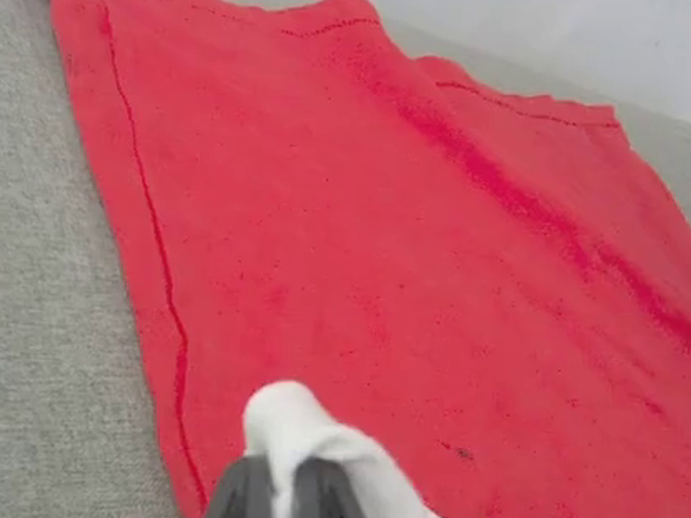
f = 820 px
**Which is nearer to us in this shot, point (636,298) or point (498,383)?
(A) point (636,298)
(B) point (498,383)**
(B) point (498,383)

**Which of point (147,493) and point (631,512) is at the greater distance from the camera?
(A) point (147,493)
(B) point (631,512)**
(B) point (631,512)

**what depth is point (228,415) at
(A) 8 centimeters
(B) 13 centimeters
(C) 20 centimeters**
(C) 20 centimeters

**Out of point (248,172) and point (253,10), which is closer in?
(A) point (248,172)
(B) point (253,10)**
(A) point (248,172)

**Estimate how far point (636,298) lies from point (631,512) in the physical scene.
(A) 12 centimeters
(B) 3 centimeters
(C) 2 centimeters
(D) 6 centimeters**
(A) 12 centimeters

